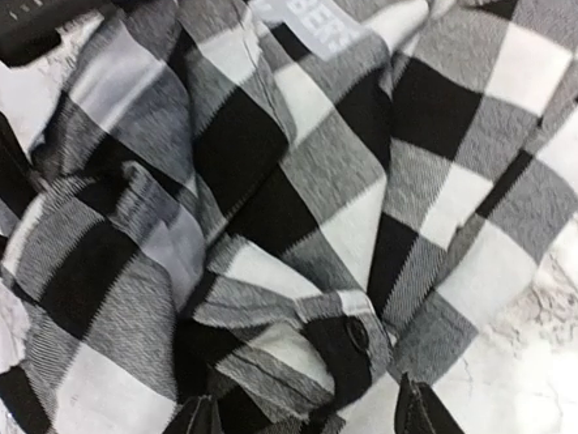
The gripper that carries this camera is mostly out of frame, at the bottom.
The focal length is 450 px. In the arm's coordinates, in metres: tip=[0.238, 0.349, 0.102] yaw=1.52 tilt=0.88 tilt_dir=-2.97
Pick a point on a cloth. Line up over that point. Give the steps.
Cloth: pixel (307, 178)
Spot straight below the gripper: (337, 399)
Error right in the picture ≈ -0.009 m
Error up in the picture ≈ 0.087 m
Picture right, in the arm's axes = (cos(yaw), sin(yaw)) = (cos(1.52), sin(1.52)) = (0.051, 0.999)
Picture up, in the arm's axes = (-sin(yaw), cos(yaw)) = (-0.999, 0.051)
Move = error right × picture right + error up × picture up = -0.009 × (0.051, 0.999) + 0.087 × (-0.999, 0.051) = (-0.087, -0.005) m
Target = tip + move = (0.238, 0.349) + (-0.087, -0.005) = (0.151, 0.344) m
Length of the move = √((-0.087)² + (-0.005)²) = 0.087 m
Already lined up (within 0.02 m)? 0.087 ≥ 0.02, so no
